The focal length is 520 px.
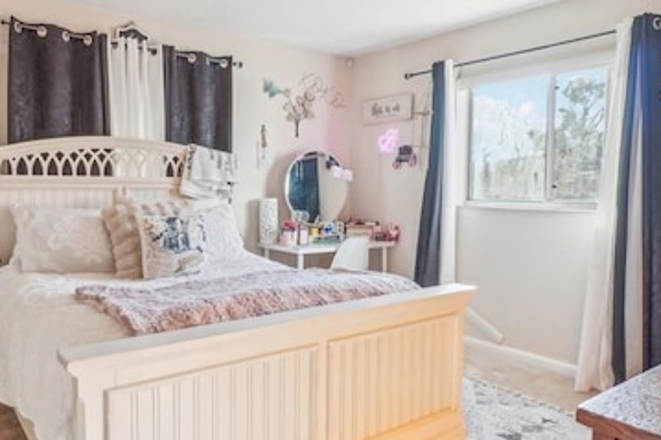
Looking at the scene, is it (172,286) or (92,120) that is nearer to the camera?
(172,286)

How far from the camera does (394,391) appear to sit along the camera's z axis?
2.15 meters

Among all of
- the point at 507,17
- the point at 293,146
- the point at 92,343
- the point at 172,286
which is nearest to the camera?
the point at 92,343

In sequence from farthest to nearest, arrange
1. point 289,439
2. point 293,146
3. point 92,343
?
point 293,146, point 289,439, point 92,343

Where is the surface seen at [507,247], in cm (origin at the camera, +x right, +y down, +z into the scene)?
(116, 16, 358)

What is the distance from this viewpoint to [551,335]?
340 cm

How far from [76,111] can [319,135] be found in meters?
1.98

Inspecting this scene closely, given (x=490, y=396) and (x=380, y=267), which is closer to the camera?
(x=490, y=396)

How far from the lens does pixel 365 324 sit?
2.02m

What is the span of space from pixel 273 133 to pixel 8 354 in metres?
2.55

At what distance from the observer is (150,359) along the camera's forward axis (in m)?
1.53

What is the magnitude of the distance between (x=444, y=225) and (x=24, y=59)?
2.93m

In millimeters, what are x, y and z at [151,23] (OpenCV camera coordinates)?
(-1243, -1370, 3415)

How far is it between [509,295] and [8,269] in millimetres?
2989

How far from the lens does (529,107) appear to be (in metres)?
3.51

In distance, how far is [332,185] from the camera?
14.2 ft

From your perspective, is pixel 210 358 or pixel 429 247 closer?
pixel 210 358

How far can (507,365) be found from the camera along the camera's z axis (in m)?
3.46

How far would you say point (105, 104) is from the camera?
10.5 ft

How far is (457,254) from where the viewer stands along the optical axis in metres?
3.86

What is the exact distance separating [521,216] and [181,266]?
86.6 inches

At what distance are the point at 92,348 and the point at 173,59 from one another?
253 cm

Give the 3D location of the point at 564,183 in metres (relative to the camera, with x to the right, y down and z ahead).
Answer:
(1.46, -0.25, 3.36)
